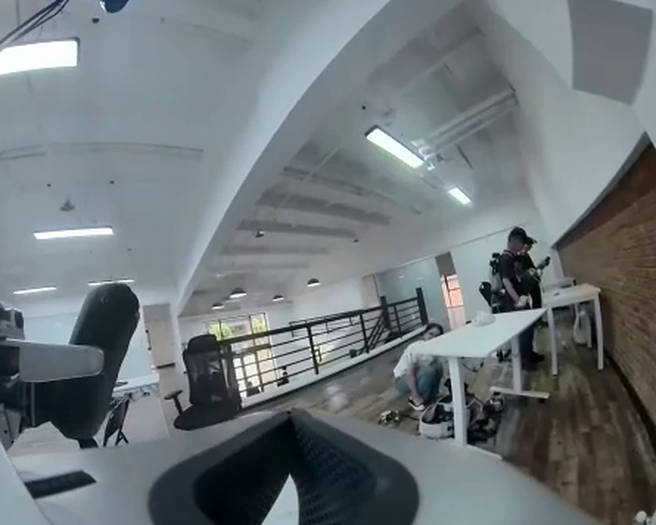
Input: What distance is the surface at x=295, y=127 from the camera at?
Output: Approximately 111cm
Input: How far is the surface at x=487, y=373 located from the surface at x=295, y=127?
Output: Approximately 277cm
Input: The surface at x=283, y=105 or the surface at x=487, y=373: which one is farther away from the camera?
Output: The surface at x=487, y=373
